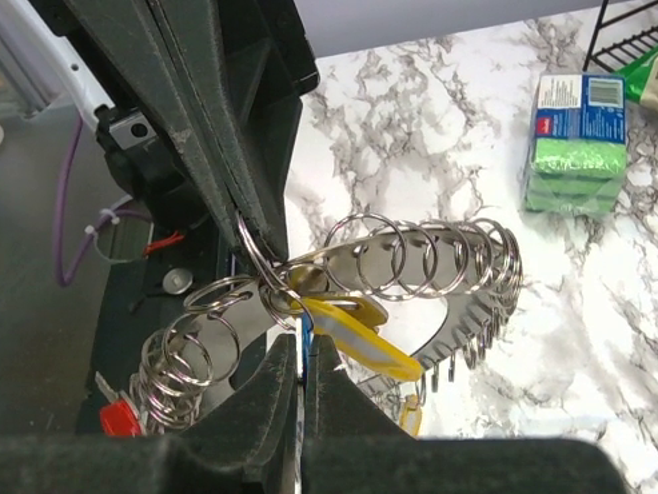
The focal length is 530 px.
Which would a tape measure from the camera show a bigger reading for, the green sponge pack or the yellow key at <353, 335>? the green sponge pack
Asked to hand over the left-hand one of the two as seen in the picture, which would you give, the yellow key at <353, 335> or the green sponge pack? the yellow key
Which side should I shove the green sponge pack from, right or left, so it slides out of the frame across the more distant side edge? right
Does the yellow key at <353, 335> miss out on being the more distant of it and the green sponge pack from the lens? yes
